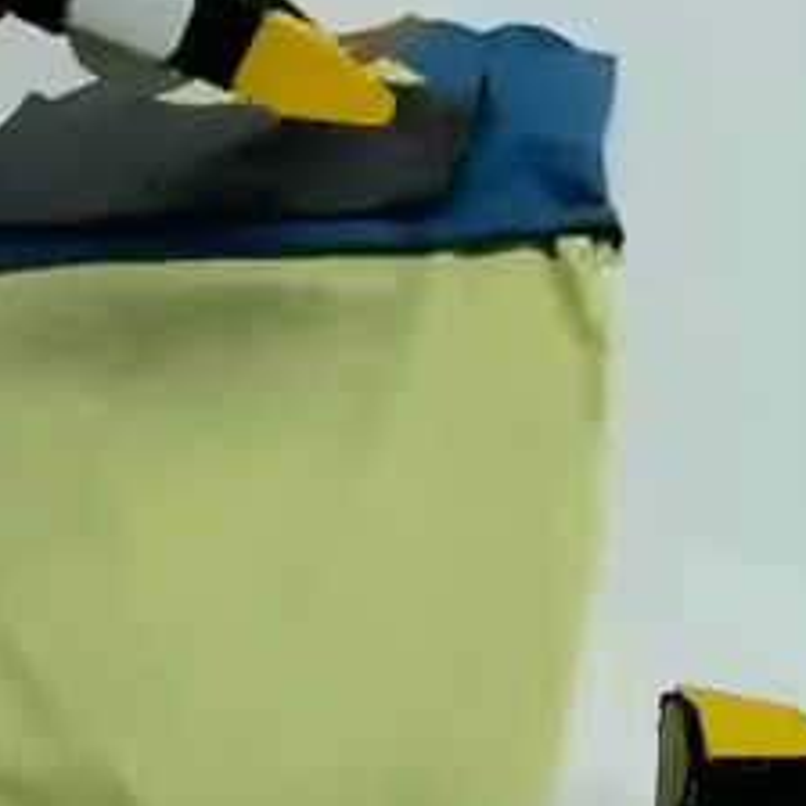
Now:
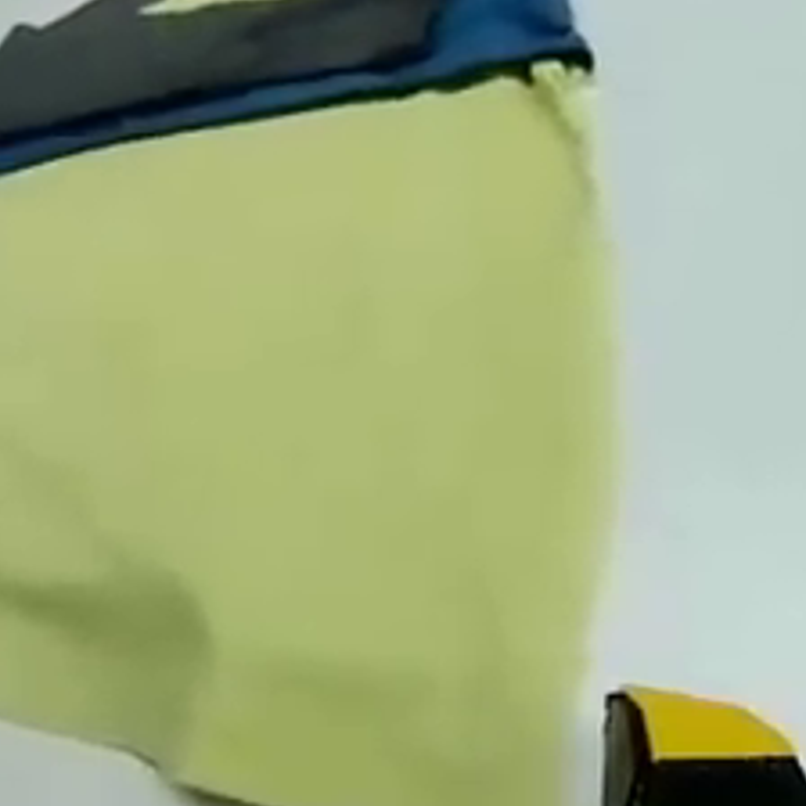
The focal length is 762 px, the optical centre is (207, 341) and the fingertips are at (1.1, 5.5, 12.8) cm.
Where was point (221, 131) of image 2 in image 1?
[224, 266]
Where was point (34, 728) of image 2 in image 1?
out of view
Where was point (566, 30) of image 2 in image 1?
[599, 199]
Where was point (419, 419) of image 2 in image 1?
[383, 650]
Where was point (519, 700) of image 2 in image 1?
out of view
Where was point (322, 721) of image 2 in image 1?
out of view
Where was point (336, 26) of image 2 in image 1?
[354, 158]
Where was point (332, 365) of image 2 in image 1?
[304, 576]
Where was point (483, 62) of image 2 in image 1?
[507, 230]
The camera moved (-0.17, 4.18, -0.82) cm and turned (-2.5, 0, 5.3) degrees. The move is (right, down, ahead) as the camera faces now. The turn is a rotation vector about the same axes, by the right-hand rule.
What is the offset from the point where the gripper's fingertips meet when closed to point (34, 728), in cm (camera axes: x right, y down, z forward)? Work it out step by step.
Match in image 1: out of view, so can't triangulate
Estimated depth ≈ 16.0 cm
Right of the camera ≈ -4.1 cm
Down from the camera ≈ 9.2 cm
From the fingertips = (right, down, depth) − fingertips = (-4.1, 9.2, 16.0) − (1.1, 5.5, 12.8) = (-5.2, 3.7, 3.2) cm
If I closed now, would that point be between the fingertips? no
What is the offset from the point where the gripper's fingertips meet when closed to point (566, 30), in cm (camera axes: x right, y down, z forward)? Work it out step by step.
Match in image 1: (599, 199)
Lens distortion: too large to triangulate
Estimated depth ≈ 23.8 cm
Right of the camera ≈ 13.0 cm
Down from the camera ≈ -11.3 cm
From the fingertips = (right, down, depth) − fingertips = (13.0, -11.3, 23.8) − (1.1, 5.5, 12.8) = (11.9, -16.8, 11.0) cm
If I closed now, would that point be between the fingertips? no
